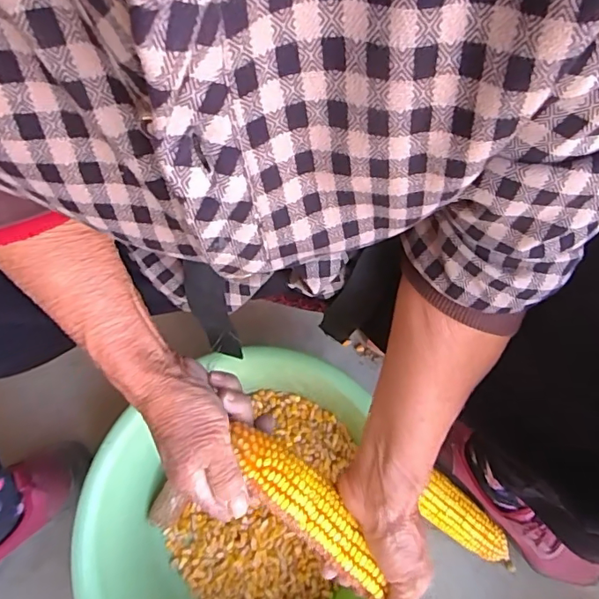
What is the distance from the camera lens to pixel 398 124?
15.8cm

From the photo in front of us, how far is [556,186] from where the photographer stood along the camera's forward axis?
188 millimetres

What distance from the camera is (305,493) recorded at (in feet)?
1.298

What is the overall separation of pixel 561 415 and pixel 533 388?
0.021 m

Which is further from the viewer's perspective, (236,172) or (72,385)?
(72,385)

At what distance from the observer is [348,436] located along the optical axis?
67.7 cm

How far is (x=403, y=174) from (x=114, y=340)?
0.835 ft

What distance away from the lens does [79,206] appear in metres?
0.220

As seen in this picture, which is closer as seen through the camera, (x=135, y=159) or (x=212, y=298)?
(x=135, y=159)

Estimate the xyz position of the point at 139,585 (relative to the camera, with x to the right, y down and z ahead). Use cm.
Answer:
(-16.7, 30.2, 60.6)

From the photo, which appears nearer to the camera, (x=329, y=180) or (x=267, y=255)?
(x=329, y=180)

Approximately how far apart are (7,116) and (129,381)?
22.1 centimetres

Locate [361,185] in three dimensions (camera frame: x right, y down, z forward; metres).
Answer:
(0.025, -0.046, 0.192)

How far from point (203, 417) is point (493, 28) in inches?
12.46

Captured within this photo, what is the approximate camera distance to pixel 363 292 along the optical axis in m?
0.372

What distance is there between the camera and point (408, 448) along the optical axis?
35.7 cm

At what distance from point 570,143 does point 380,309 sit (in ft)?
0.720

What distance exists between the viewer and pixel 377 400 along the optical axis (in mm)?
371

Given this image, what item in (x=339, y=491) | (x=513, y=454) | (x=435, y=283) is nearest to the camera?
(x=435, y=283)

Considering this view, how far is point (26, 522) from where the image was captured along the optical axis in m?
0.621

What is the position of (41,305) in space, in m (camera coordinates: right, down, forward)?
(-0.169, 0.001, 0.353)

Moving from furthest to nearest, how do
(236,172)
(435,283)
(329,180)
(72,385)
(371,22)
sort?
(72,385), (435,283), (329,180), (236,172), (371,22)

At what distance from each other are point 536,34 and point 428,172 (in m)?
0.068
